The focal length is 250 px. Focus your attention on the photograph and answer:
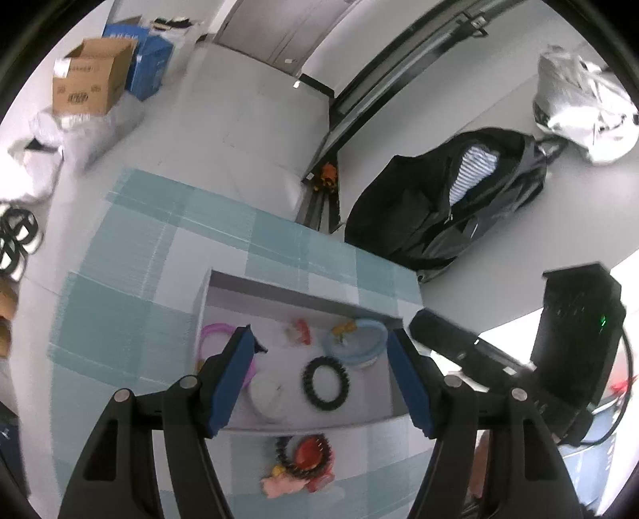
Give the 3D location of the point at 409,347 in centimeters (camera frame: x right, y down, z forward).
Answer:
(3.9, 3.2, 9.7)

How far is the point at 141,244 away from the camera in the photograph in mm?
169

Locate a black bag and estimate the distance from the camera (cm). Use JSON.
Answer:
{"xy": [439, 207], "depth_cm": 36.2}

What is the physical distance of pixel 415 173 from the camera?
39.8cm

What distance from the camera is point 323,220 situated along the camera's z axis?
974 millimetres

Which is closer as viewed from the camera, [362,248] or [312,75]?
[362,248]

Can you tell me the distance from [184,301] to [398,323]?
0.195 metres

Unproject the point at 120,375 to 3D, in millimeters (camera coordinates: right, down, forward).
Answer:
(-142, 73, 121)

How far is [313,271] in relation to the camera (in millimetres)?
274

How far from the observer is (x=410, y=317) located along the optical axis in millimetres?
342

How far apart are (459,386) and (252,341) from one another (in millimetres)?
91

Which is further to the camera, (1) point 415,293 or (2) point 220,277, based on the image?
(1) point 415,293

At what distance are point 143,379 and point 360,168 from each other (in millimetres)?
1007

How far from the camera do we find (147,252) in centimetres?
17.1

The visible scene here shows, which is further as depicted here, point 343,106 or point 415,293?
point 343,106

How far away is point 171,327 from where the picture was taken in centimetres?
16.2

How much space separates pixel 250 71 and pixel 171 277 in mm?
1885

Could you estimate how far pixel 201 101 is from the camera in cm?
88.4
